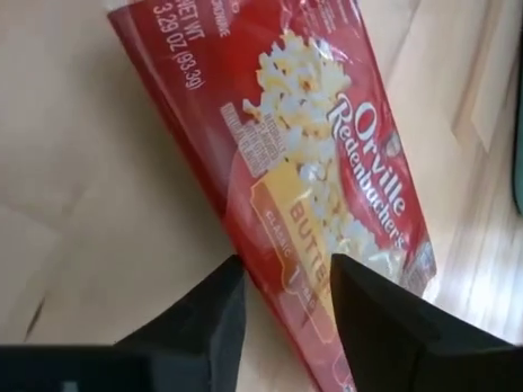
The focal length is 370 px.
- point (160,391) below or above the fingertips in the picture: below
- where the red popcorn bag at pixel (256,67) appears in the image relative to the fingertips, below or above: above
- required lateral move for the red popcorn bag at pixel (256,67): left
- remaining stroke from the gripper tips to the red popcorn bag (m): 0.009
